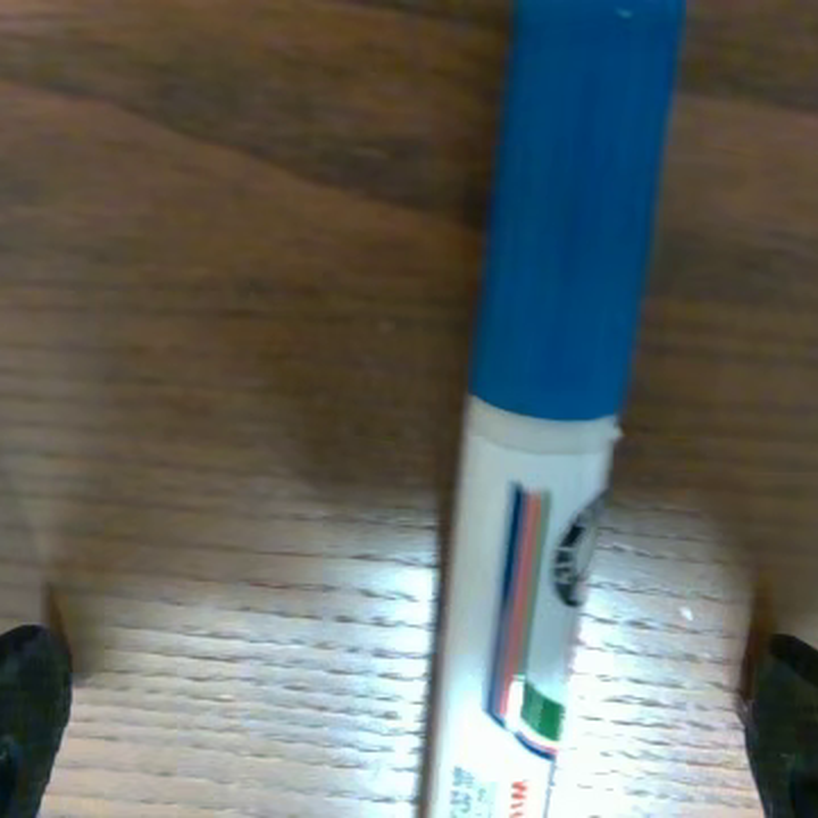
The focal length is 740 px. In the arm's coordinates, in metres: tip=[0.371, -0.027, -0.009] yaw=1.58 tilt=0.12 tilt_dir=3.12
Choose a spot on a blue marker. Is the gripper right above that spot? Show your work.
Blue marker: at (594, 48)
Where the gripper would land: (394, 658)
Error right in the image ≈ 0.016 m
Error up in the image ≈ 0.072 m
Image right, in the arm's axes = (cos(yaw), sin(yaw)) = (cos(1.58), sin(1.58)) = (-0.009, 1.000)
Image up, in the arm's axes = (-sin(yaw), cos(yaw)) = (-1.000, -0.009)
Move = error right * image right + error up * image up = 0.016 * (-0.009, 1.000) + 0.072 * (-1.000, -0.009) = (-0.072, 0.015) m
Target = tip + move = (0.371, -0.027) + (-0.072, 0.015) = (0.299, -0.012) m
Length of the move = sqrt((-0.072)^2 + 0.015^2) = 0.074 m
Lined up (within 0.02 m)? 0.074 >= 0.02, so no
